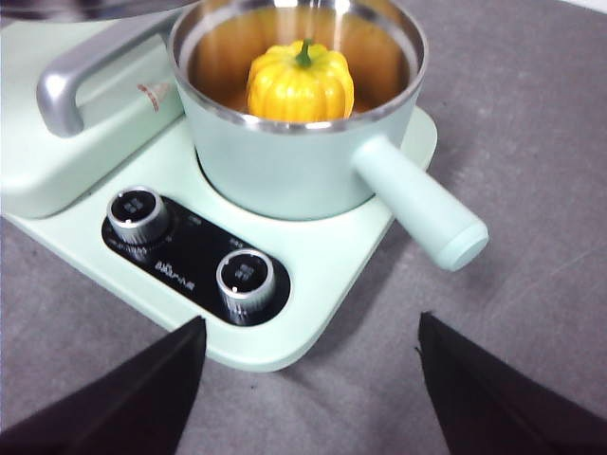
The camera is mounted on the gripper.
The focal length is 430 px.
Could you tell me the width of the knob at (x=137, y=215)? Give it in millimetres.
about 33mm

